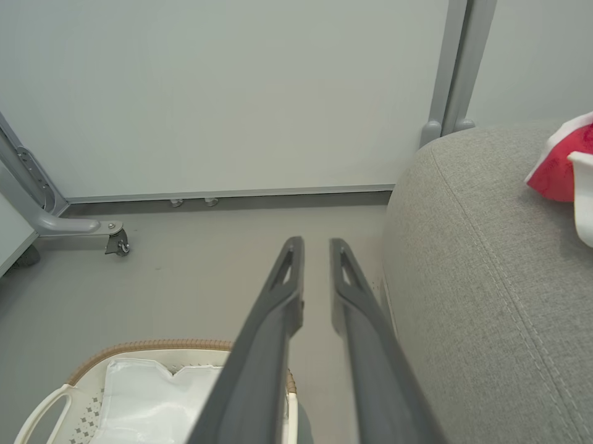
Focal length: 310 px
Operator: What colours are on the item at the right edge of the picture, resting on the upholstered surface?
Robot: Red and white
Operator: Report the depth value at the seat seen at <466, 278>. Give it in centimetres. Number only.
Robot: 24.0
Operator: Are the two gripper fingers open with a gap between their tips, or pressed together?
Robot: The gripper fingers are slightly open, with a gap between their tips.
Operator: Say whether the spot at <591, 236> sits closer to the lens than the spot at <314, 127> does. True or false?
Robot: true
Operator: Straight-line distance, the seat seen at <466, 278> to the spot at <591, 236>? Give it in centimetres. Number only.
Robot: 8.5
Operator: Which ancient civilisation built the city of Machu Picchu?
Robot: The Inca civilisation built Machu Picchu.
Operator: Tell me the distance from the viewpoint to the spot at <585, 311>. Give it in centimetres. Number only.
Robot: 17.3
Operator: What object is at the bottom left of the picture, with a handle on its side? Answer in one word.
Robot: Basket
